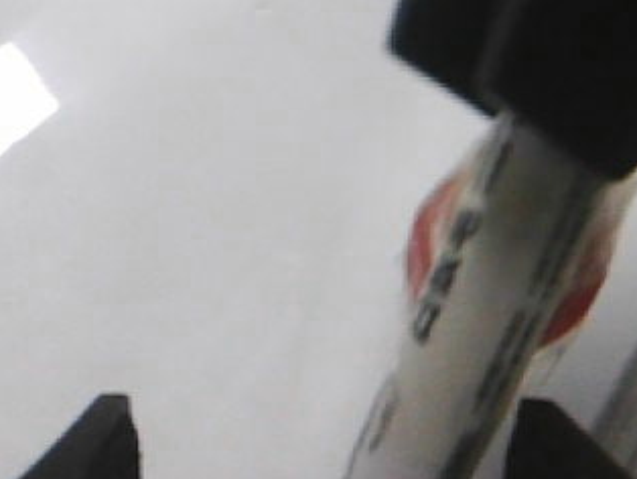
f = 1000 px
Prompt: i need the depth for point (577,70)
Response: 4.4 in.

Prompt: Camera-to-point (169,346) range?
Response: 8.6 in.

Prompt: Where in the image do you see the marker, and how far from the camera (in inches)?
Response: (473,325), 4.9 in

